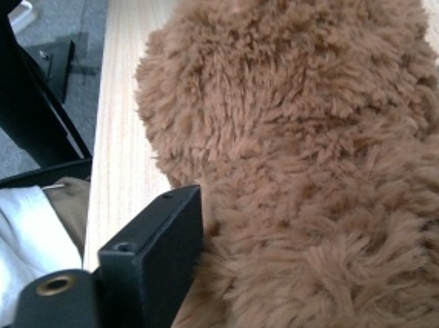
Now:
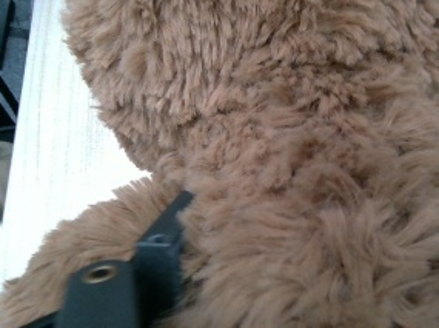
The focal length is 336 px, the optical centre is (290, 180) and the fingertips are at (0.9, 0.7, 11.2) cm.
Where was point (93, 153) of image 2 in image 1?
[150, 194]
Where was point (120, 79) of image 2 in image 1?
[174, 136]
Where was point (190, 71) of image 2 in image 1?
[223, 128]
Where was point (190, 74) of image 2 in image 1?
[223, 131]
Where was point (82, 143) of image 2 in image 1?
[141, 186]
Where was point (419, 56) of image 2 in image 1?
[406, 107]
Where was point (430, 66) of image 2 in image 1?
[417, 115]
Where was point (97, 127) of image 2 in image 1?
[154, 172]
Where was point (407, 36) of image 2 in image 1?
[393, 93]
